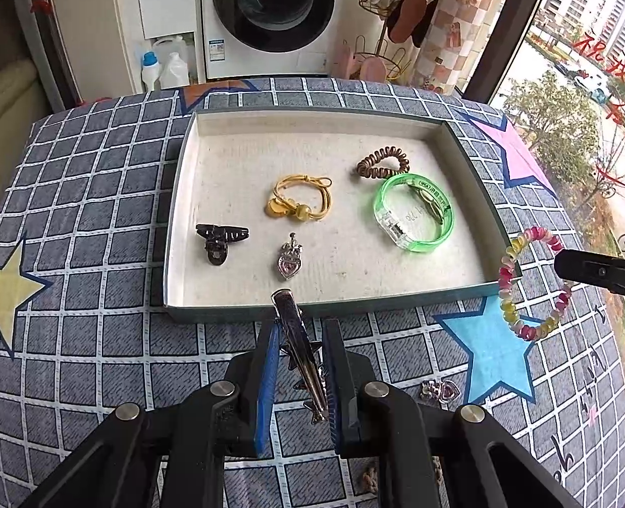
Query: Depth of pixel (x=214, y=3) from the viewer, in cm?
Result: 89.5 centimeters.
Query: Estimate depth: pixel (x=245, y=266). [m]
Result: 0.240 meters.
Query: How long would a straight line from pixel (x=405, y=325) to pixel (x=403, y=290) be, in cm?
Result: 3.0 centimeters.
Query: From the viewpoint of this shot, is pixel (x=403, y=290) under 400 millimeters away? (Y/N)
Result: Y.
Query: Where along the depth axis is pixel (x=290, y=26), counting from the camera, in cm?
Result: 96.1 centimeters.
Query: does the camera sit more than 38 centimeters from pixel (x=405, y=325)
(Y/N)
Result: N.
